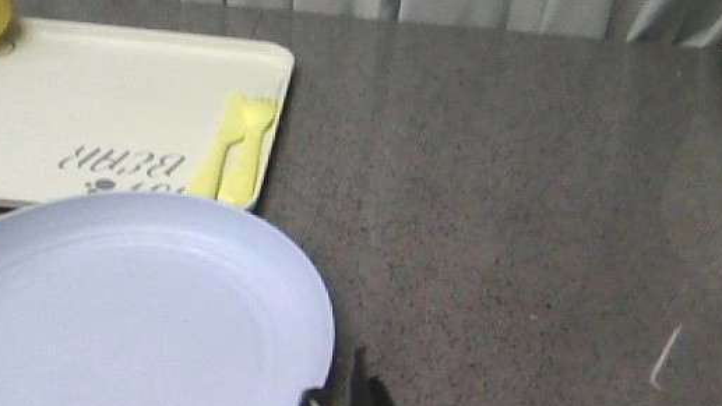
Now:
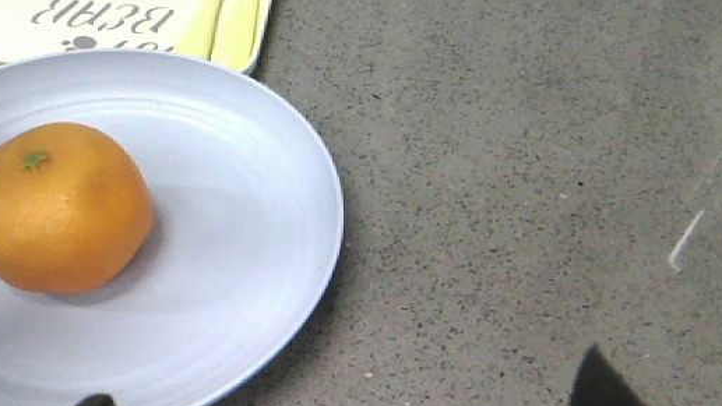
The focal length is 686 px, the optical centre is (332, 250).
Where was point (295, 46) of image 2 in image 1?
[291, 187]
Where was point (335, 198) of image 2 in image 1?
[327, 319]
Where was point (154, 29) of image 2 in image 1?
[167, 173]
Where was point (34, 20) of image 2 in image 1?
[60, 165]
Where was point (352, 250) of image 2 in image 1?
[342, 364]
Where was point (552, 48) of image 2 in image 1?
[518, 188]
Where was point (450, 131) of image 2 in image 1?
[429, 260]
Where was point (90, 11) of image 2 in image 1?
[110, 158]
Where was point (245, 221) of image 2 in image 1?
[245, 339]
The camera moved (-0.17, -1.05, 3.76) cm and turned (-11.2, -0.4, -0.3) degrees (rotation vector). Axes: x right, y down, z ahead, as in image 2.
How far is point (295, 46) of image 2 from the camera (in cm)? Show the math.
Match in image 1: (291, 187)
Lens distortion: small
Without the rotation = (291, 187) rotated by (11.2, 0.4, 0.3) degrees = (295, 47)
Disparity in y = 47 - 46 = 1 px, too small to triangulate
Depth ≈ 43.2 cm
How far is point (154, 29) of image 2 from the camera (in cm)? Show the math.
Match in image 1: (167, 173)
Lens distortion: small
Without the rotation = (167, 173) rotated by (11.2, 0.4, 0.3) degrees = (166, 32)
Disparity in x = 166 - 154 = 12 px
Pixels from centre = 166 - 332 = -166 px
Depth = (focal length · move right - pixels from centre · move ahead) / disparity = (686 · (-0.17) - (-166) · 3.76) / 12 = (-116.62 - (-624.16)) / 12 = 507.54 / 12 = 42.3 cm
